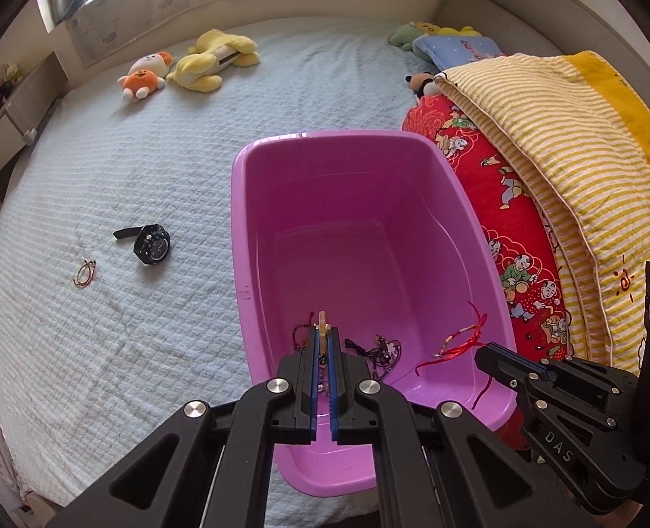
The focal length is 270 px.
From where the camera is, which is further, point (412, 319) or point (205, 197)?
point (205, 197)

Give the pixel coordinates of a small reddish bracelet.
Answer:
(85, 273)

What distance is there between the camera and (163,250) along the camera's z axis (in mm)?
383

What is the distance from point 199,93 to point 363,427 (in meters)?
0.751

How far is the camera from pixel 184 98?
514 millimetres

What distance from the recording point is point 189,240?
0.400 metres

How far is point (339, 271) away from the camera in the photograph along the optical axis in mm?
413

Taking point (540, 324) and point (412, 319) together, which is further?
point (412, 319)

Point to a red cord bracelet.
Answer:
[460, 340]

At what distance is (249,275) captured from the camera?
0.209 metres

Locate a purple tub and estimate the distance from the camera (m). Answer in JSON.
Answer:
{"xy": [241, 221], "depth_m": 0.225}

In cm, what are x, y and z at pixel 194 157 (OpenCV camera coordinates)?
(-26.1, -21.5, 45.4)

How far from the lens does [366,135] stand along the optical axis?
278 millimetres

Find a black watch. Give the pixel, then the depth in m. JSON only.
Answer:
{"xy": [150, 249], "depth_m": 0.356}

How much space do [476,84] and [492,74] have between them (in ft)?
0.152

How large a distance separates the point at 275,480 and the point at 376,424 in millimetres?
363

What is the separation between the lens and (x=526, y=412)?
86mm

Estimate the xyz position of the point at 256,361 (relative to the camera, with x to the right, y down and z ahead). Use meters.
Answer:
(-0.053, 0.074, 0.188)

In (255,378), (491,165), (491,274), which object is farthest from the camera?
(491,165)

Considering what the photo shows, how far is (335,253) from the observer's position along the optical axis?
422 millimetres

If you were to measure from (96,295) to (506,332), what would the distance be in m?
0.617
